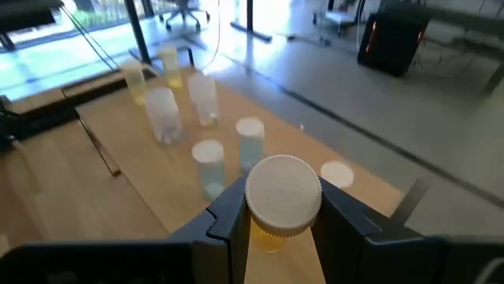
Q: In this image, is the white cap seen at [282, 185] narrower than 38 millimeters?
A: yes
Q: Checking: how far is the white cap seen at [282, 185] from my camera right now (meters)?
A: around 0.086 meters
